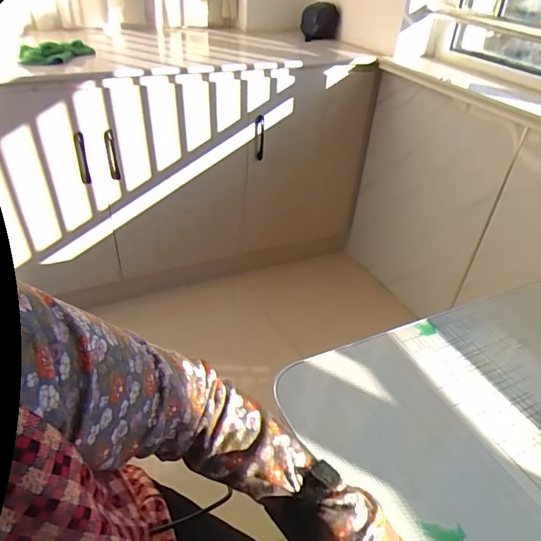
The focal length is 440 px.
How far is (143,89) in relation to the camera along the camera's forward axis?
1.063m

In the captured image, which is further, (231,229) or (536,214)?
(231,229)

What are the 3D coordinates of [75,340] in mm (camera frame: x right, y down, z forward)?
(-116, 42, 262)

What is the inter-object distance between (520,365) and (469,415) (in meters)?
0.139

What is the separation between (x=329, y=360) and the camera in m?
0.628

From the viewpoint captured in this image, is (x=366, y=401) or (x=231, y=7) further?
(x=231, y=7)

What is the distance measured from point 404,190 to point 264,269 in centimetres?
54.8

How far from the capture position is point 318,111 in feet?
4.383

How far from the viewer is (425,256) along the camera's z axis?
1297mm

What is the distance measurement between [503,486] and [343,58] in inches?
45.88

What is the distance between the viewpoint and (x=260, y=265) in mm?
1596

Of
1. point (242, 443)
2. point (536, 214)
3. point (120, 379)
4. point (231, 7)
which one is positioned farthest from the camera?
point (231, 7)

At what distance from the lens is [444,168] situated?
3.995 ft

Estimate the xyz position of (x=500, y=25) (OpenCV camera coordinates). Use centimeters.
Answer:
(56.2, -59.9, 107.4)

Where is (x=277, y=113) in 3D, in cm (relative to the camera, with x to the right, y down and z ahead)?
(1.9, -45.2, 125.9)

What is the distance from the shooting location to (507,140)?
3.395ft

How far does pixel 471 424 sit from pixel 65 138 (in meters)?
1.021

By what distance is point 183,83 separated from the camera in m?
1.080

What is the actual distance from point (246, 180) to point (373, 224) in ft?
1.519

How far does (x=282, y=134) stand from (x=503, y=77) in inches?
24.06

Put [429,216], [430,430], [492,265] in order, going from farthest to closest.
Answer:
[429,216] → [492,265] → [430,430]

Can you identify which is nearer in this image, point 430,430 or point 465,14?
point 430,430

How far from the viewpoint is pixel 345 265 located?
1.566 metres
